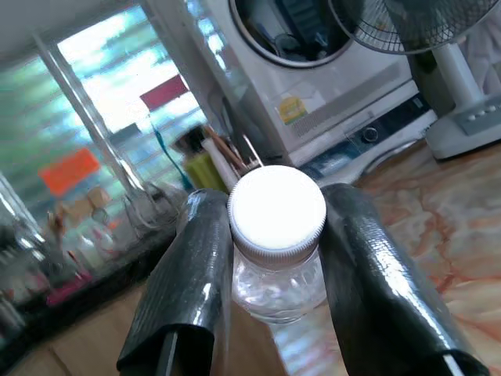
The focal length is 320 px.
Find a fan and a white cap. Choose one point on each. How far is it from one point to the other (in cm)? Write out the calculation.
Fan: at (394, 27), depth: about 64.1 cm
White cap: at (277, 211), depth: about 8.7 cm
Gap across the image: about 43.3 cm
Depth gap = 64.1 - 8.7 = 55.4 cm
Straight-line distance = sqrt(gap across the image^2 + depth gap^2) = sqrt(43.3^2 + 55.4^2) = 70.3 cm
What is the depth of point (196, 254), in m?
0.07
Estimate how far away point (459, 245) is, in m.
0.41
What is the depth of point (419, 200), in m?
0.58
